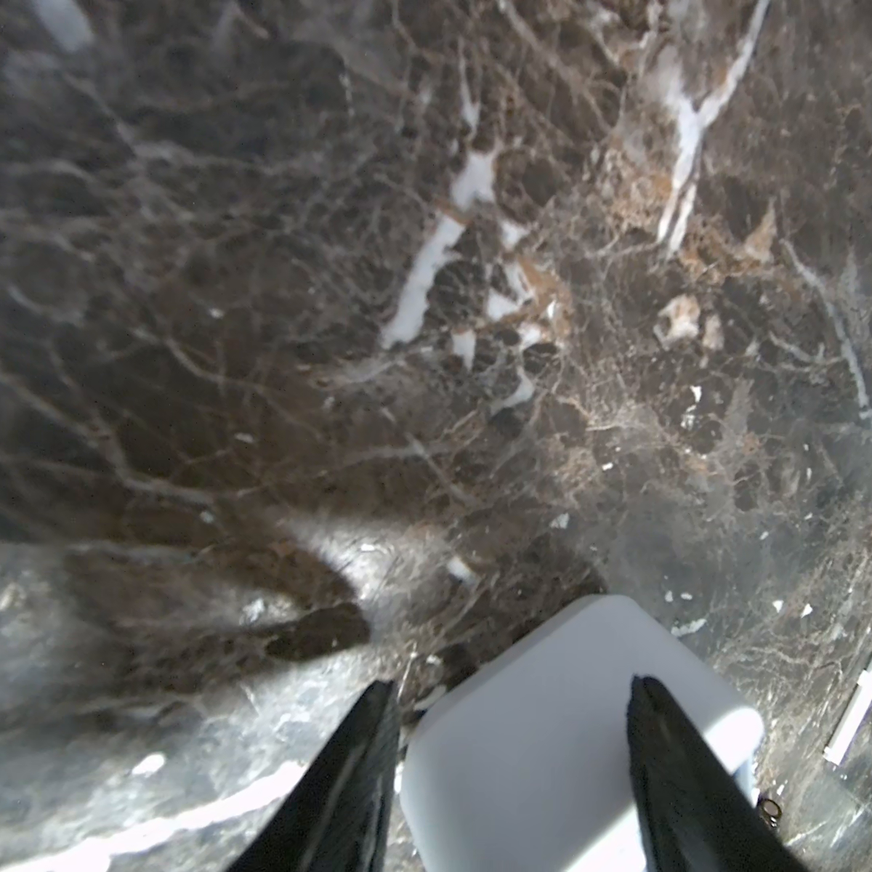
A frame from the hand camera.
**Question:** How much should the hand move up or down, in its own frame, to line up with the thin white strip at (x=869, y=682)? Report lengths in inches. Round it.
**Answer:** The gripper's vertical error to the thin white strip at (x=869, y=682), expressed in its own frame, is 6 inches down.

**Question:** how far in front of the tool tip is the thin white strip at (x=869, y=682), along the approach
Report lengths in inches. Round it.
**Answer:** The thin white strip at (x=869, y=682) is 5 inches ahead.

